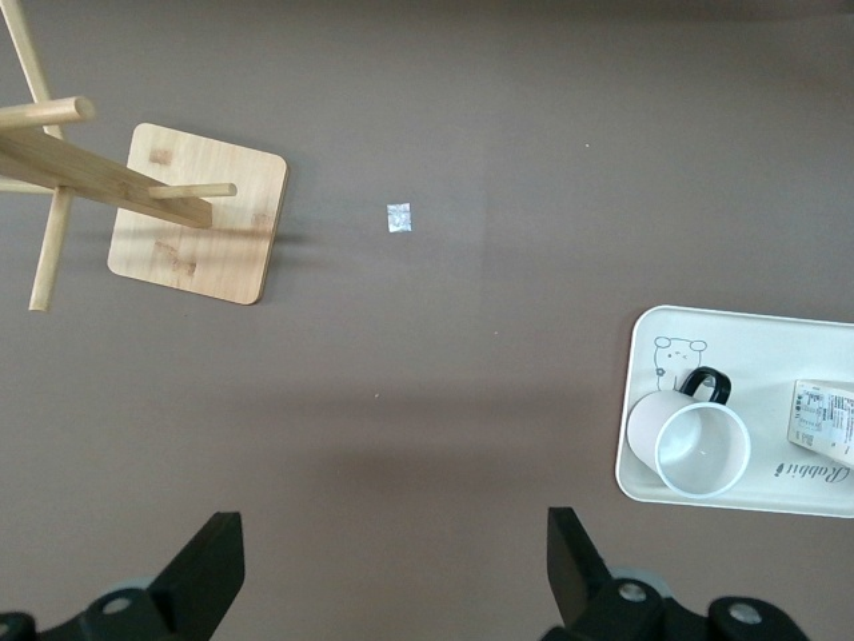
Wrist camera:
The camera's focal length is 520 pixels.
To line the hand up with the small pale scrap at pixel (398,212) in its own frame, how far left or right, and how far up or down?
Move 0.026 m left and 0.149 m up.

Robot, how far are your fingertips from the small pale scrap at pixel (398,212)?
I estimate 0.433 m.

